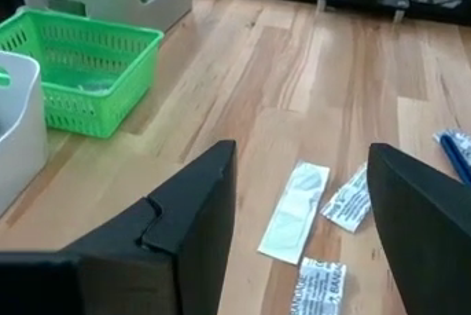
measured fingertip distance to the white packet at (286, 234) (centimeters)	21.7
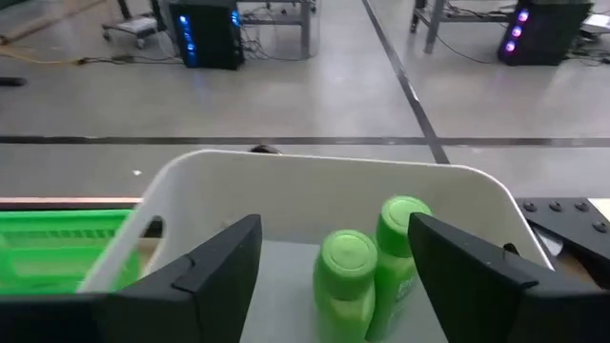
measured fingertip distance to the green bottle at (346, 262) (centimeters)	1.7
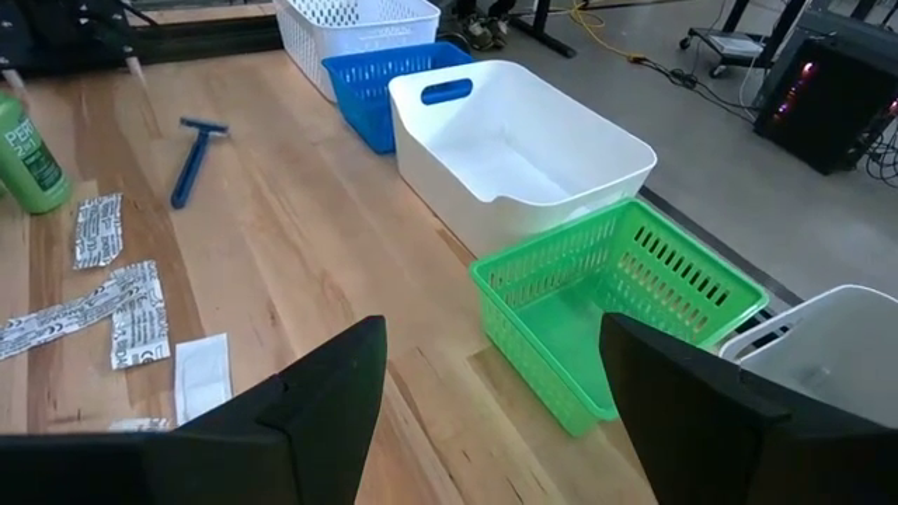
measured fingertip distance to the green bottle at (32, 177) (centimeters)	39.4
